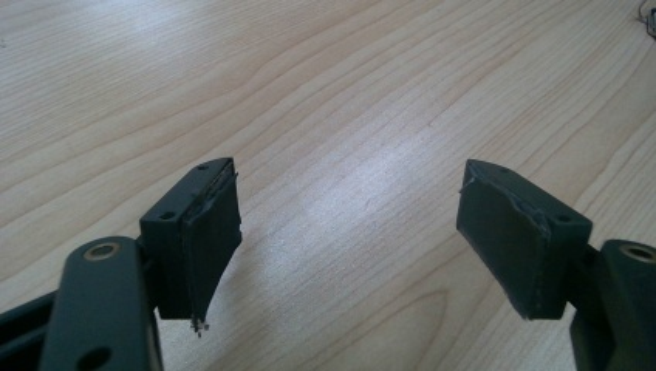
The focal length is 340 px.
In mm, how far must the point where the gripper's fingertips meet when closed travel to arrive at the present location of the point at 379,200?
31

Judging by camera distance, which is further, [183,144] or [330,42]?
[330,42]

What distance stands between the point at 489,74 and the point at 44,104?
0.676 feet

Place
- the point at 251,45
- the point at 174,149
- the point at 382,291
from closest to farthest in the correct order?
the point at 382,291 → the point at 174,149 → the point at 251,45

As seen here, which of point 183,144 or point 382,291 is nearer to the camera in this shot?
point 382,291

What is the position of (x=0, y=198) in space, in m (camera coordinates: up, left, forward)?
(-0.005, 0.120, 0.123)

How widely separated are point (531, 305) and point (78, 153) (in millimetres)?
162

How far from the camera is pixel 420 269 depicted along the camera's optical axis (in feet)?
0.397

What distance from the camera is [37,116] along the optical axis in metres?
0.140

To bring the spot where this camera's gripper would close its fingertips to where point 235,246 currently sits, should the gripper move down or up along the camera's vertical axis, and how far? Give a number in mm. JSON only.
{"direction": "down", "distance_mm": 26}

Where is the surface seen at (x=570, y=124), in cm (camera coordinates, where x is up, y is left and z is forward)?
(2.9, -11.4, 15.7)

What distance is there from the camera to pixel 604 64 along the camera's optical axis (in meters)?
0.179

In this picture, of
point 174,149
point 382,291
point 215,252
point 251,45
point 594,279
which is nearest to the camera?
point 594,279

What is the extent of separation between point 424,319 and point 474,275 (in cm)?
2.5

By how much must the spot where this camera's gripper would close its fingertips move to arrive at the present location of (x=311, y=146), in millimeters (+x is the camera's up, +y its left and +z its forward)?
(12, 12, 34)

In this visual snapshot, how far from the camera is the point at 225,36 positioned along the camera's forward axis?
0.554 feet

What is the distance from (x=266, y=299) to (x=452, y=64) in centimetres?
14.3

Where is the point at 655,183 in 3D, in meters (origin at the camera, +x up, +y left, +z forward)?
(0.001, -0.142, 0.145)

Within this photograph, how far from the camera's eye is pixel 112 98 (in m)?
0.147

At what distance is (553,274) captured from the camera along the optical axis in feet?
0.235

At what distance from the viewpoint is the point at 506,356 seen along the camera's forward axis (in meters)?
0.110

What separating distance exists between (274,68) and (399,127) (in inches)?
2.60

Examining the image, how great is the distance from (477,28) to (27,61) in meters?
0.225

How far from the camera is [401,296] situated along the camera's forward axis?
0.116 m

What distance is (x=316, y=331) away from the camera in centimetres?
10.9

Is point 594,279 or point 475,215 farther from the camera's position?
point 475,215

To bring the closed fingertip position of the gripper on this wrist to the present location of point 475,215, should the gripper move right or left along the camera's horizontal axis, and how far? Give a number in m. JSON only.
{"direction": "right", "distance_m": 0.038}
